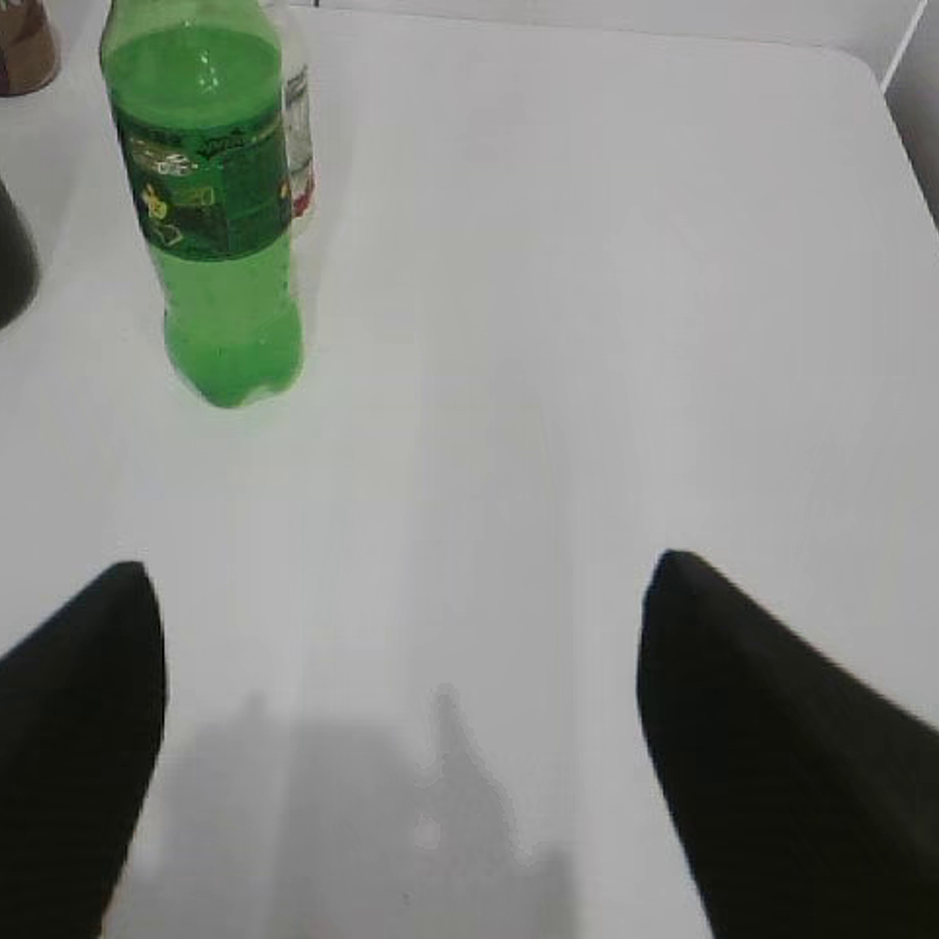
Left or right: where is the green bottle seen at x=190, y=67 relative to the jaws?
The answer is left.
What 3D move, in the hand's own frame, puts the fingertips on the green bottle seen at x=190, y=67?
Shift 6.3 cm to the left, 5.3 cm up and 21.8 cm forward.
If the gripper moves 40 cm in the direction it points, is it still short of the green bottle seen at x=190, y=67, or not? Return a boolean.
False
